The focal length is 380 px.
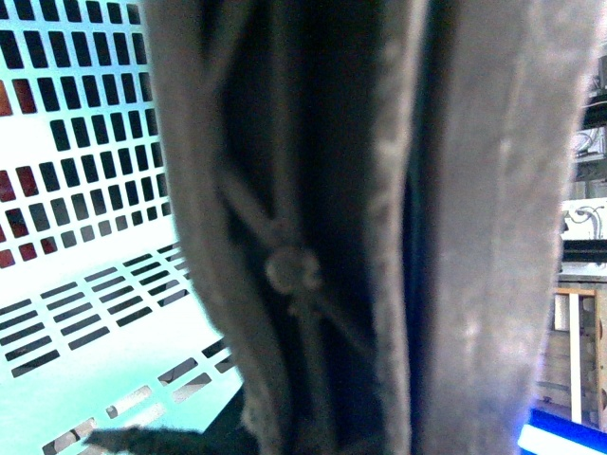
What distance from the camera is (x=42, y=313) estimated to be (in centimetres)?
24.4

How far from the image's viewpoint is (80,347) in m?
0.227

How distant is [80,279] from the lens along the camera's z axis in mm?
271

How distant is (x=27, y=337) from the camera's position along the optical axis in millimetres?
231
